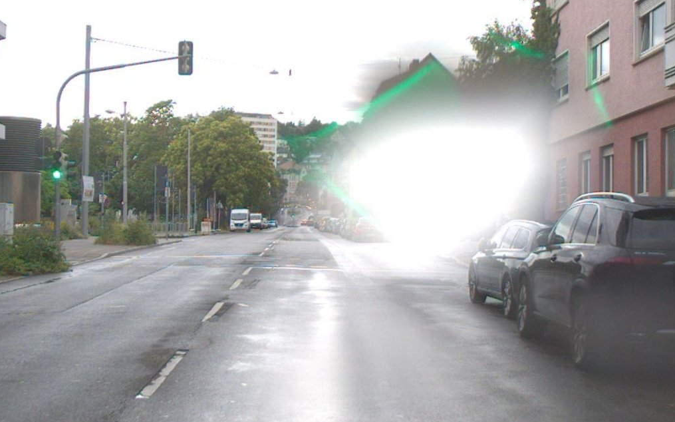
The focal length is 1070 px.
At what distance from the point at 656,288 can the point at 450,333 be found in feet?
13.3

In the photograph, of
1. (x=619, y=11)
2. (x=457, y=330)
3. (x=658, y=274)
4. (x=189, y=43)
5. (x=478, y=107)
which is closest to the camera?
(x=658, y=274)

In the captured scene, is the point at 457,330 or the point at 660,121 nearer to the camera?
the point at 457,330

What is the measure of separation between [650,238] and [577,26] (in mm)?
21742

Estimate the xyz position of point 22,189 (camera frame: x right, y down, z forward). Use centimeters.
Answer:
(-1460, -95, 4975)

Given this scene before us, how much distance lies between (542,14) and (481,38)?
149 ft

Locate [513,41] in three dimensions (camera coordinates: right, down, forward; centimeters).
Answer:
(1308, -1200, 8005)

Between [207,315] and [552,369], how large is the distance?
19.9ft

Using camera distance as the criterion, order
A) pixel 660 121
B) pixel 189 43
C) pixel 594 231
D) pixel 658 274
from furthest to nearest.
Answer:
1. pixel 189 43
2. pixel 660 121
3. pixel 594 231
4. pixel 658 274

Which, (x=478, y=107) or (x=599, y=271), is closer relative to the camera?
(x=599, y=271)

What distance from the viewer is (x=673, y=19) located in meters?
21.7

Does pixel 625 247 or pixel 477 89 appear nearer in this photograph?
pixel 625 247

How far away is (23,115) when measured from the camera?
49590 mm

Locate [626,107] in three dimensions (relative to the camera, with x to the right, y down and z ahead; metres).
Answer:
(7.09, -2.41, 26.41)

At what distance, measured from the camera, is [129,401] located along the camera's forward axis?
8640 millimetres

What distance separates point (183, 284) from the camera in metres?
22.1

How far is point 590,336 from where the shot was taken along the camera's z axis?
10826mm

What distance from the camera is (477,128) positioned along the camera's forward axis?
6199 cm

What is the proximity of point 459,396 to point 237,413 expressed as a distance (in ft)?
6.75

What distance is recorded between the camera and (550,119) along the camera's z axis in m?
34.4

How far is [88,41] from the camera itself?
175 ft

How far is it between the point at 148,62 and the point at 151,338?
20877 mm

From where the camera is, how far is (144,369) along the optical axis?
10241 millimetres
